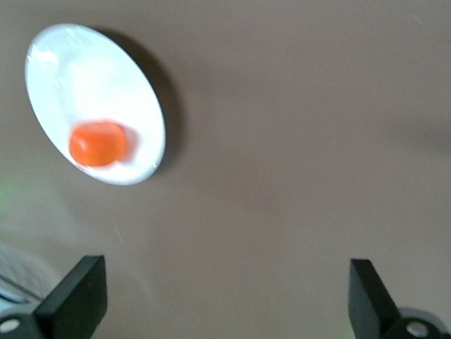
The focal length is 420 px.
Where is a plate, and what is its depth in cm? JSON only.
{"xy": [82, 78], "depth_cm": 57.0}
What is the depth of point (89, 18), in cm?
53.0
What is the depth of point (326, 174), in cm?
49.2
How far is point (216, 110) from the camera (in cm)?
51.4
